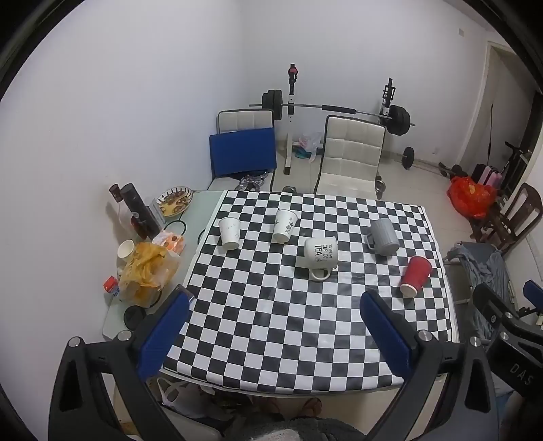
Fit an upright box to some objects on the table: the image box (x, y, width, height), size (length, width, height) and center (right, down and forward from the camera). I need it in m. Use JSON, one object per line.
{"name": "red paper cup", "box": [400, 256, 32, 42], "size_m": [0.108, 0.082, 0.081], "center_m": [0.433, 0.172, 0.510]}
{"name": "white mug", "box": [304, 237, 34, 44], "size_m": [0.092, 0.088, 0.095], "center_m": [0.139, 0.113, 0.571]}
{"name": "gray mug", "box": [366, 218, 34, 38], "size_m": [0.111, 0.077, 0.081], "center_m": [0.360, 0.057, 0.618]}

